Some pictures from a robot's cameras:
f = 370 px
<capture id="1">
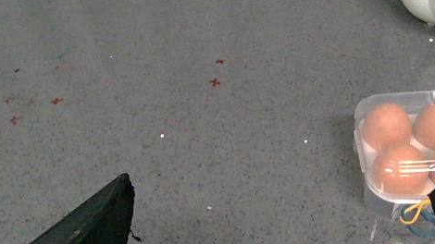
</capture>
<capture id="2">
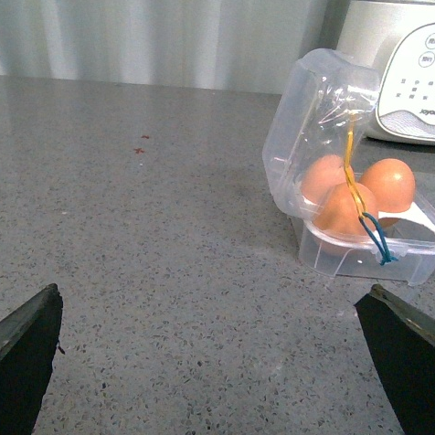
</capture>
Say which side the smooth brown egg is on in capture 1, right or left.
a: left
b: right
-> b
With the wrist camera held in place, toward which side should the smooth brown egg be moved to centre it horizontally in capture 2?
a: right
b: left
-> b
